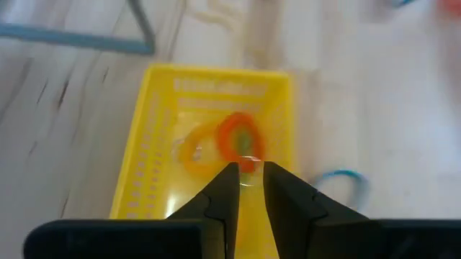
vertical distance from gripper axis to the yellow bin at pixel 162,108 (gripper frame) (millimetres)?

up by 7

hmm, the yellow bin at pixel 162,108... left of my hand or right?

left

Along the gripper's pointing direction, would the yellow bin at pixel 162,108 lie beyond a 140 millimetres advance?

no

